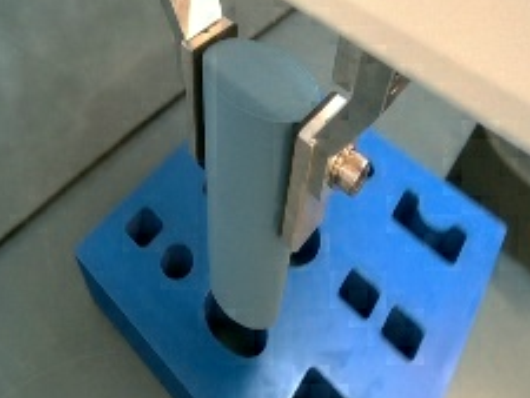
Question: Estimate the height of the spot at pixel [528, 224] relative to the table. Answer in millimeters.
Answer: It's 30 mm up.

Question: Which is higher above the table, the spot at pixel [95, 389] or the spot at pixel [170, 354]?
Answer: It's the spot at pixel [170, 354].

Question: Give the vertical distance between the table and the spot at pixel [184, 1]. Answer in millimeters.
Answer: Its height is 193 mm.

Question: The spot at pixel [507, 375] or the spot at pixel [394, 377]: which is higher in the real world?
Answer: The spot at pixel [394, 377] is higher.

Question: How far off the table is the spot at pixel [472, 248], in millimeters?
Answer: It's 48 mm up.

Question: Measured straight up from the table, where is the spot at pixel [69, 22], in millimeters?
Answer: It's 76 mm up.

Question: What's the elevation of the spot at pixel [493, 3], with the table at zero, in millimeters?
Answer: It's 230 mm up.

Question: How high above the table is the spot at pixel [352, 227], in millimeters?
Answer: Its height is 49 mm.

